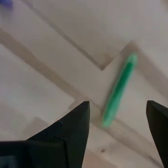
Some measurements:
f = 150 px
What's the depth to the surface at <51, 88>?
~6.6 inches
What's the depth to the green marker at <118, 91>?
~6.4 inches
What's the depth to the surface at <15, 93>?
~6.7 inches
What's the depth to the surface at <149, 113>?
~4.0 inches
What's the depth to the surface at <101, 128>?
~7.2 inches
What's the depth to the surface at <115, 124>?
~7.1 inches
